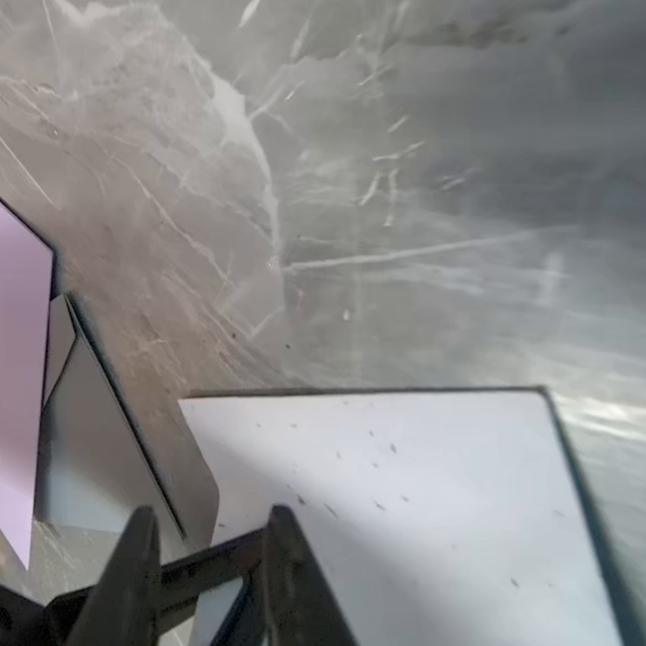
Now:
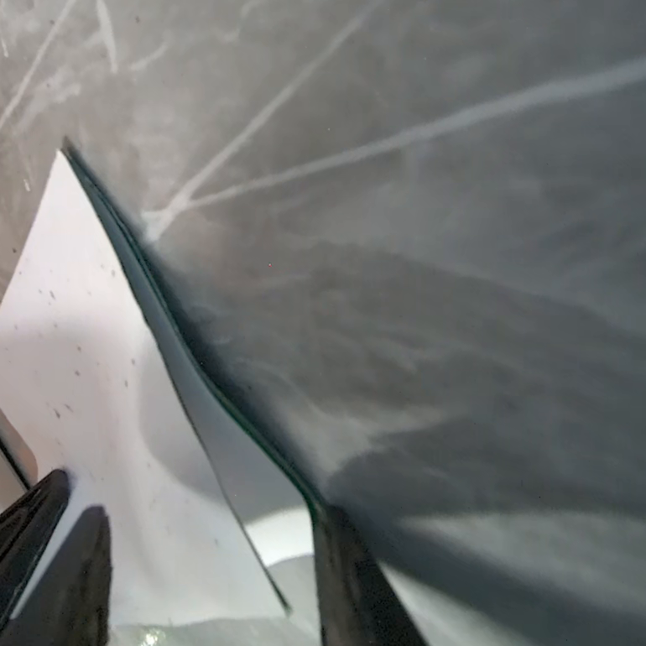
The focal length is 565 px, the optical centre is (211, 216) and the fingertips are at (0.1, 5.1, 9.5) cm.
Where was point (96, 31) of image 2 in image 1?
[534, 269]
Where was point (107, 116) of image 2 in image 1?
[508, 325]
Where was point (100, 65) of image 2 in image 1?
[523, 291]
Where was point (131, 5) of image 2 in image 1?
[598, 277]
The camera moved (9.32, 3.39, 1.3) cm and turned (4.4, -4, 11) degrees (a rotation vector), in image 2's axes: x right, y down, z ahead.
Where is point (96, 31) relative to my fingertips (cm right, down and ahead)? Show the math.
Same point in image 1: (534, 269)
Lens distortion: small
Corrected for the turn = (534, 269) rotated by (-4.4, 4, -11) degrees = (599, 246)
Disparity in x = 599 - 96 = 503 px
Pixels from centre = 599 - 211 = 388 px
Depth = (focal length * move right - pixels from centre * move ahead) / disparity = (565 * 9.32 - 388 * 1.3) / 503 = (5265.8 - 504.4) / 503 = 4761.4 / 503 = 9.5 cm
Right of the camera ~ -1.9 cm
Down from the camera ~ -2.9 cm
Offset = (right, down, depth) - fingertips = (-1.9, -2.9, 9.5) - (0.1, 5.1, 9.5) = (-2.0, -8.0, 0.0) cm
If I closed now, would that point be between the fingertips? no
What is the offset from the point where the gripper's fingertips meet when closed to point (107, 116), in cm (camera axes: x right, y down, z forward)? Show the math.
Same point in image 1: (508, 325)
Lens distortion: small
Corrected for the turn = (508, 325) rotated by (-4.4, 4, -11) degrees = (586, 310)
Disparity in x = 586 - 107 = 479 px
Pixels from centre = 586 - 211 = 375 px
Depth = (focal length * move right - pixels from centre * move ahead) / disparity = (565 * 9.32 - 375 * 1.3) / 479 = (5265.8 - 487.5) / 479 = 4778.3 / 479 = 10.0 cm
Right of the camera ~ -1.8 cm
Down from the camera ~ -1.6 cm
Offset = (right, down, depth) - fingertips = (-1.8, -1.6, 10.0) - (0.1, 5.1, 9.5) = (-1.9, -6.7, 0.5) cm
If I closed now, would that point be between the fingertips? no
